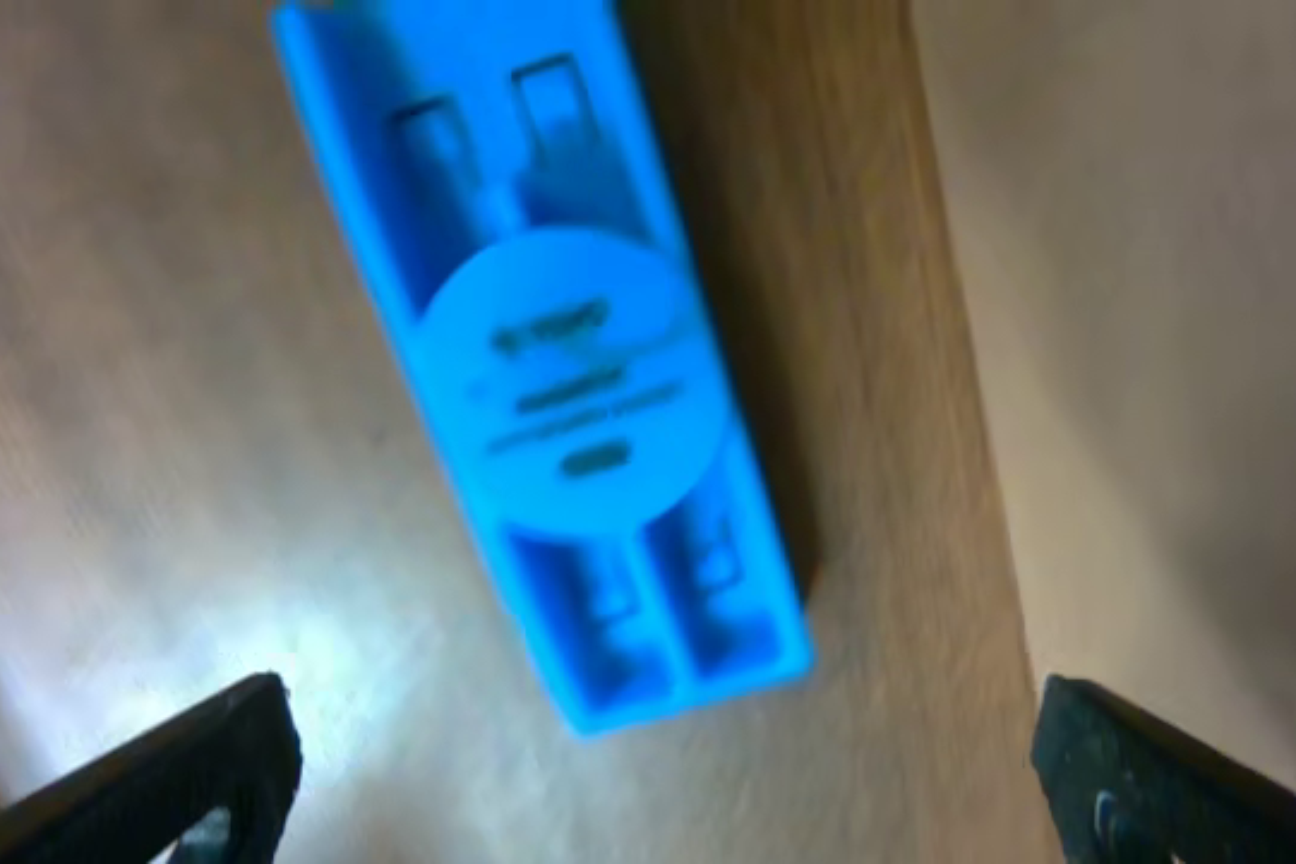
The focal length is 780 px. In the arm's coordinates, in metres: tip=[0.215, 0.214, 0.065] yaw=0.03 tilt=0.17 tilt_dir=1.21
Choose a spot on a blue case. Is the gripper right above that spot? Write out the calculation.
Blue case: at (469, 99)
Spot straight below the gripper: (654, 530)
Offset right in the picture ≈ -0.032 m
Offset up in the picture ≈ 0.077 m
Picture right, in the arm's axes = (cos(yaw), sin(yaw)) = (cos(0.03), sin(0.03)) = (1.000, 0.030)
Picture up, in the arm's axes = (-sin(yaw), cos(yaw)) = (-0.030, 1.000)
Move = offset right · picture right + offset up · picture up = -0.032 · (1.000, 0.030) + 0.077 · (-0.030, 1.000) = (-0.034, 0.076) m
New position = tip + move = (0.215, 0.214) + (-0.034, 0.076) = (0.181, 0.290) m
Length of the move = √((-0.034)² + 0.076²) = 0.083 m
Lined up (within 0.02 m)? 0.083 ≥ 0.02, so no
